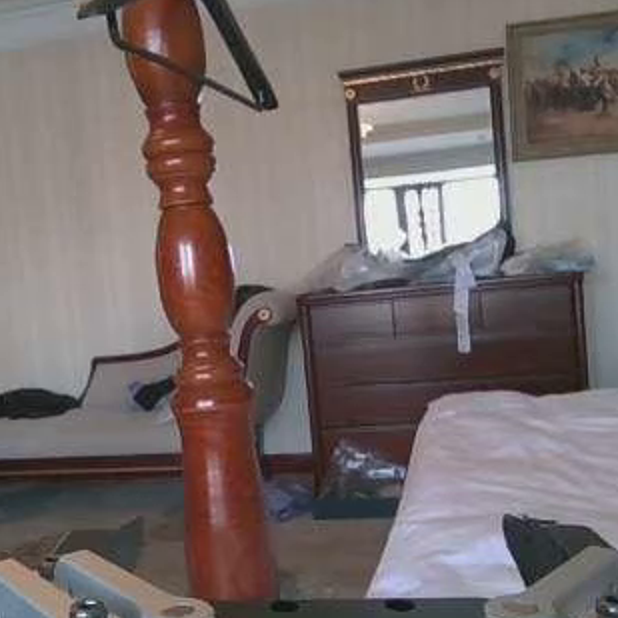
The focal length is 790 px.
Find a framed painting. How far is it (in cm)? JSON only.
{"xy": [603, 81], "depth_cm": 351.2}
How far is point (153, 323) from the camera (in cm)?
409.6
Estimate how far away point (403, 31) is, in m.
3.688
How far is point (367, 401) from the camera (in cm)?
340.2
